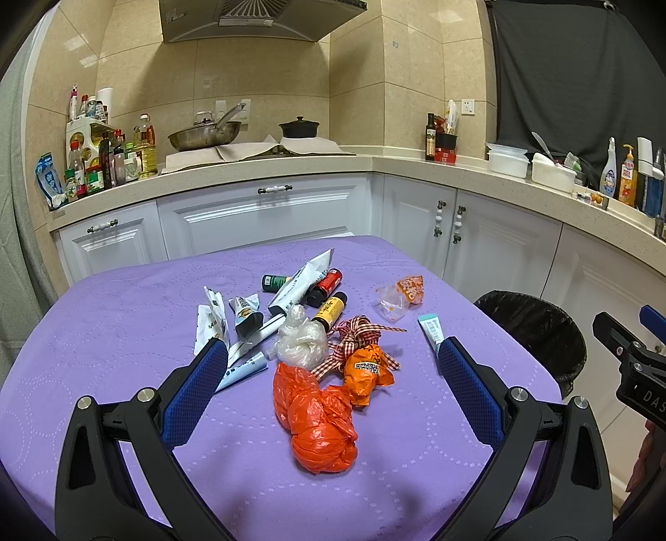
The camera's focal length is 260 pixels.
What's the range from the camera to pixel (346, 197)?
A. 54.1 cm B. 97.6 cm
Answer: B.
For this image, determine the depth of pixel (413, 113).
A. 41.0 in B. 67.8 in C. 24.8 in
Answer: A.
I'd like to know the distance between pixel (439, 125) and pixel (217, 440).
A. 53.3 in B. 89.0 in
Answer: A.
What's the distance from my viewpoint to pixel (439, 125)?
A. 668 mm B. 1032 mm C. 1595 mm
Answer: B.
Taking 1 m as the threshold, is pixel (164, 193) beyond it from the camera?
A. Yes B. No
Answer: B.
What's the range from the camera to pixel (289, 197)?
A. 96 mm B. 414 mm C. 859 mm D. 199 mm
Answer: C.
